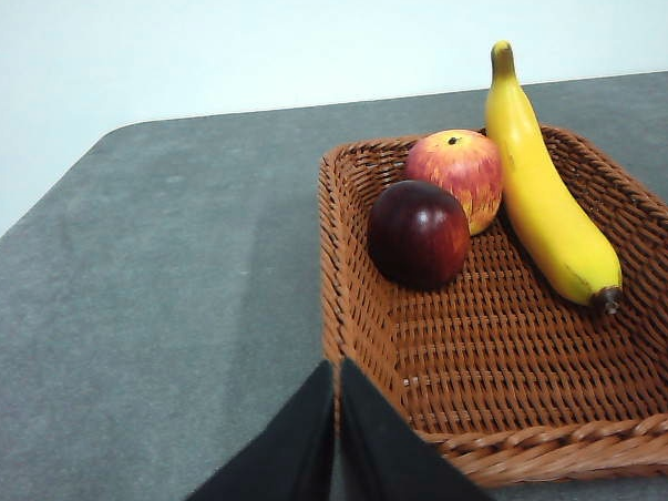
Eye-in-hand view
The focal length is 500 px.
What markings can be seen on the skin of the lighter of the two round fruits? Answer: It has red streaks and blotches over a yellowish background.
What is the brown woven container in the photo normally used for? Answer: Holding or serving food or small items
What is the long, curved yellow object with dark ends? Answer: It is a banana, possibly an artificial one.
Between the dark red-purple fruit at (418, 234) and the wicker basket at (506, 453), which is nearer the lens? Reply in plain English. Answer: The wicker basket, I think.
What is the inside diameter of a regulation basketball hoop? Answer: A regulation basketball hoop is 18 inches, or about 46 centimetres, across.
